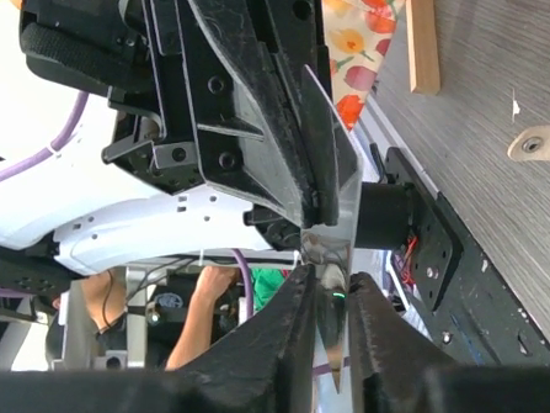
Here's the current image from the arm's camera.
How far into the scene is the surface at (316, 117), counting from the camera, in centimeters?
16.5 centimeters
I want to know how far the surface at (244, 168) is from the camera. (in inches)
8.2 inches
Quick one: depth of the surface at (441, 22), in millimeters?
470 millimeters
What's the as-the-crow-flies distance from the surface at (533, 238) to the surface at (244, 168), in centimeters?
19.8 centimeters
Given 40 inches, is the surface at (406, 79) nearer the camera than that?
Yes
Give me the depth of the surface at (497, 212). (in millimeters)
351 millimeters
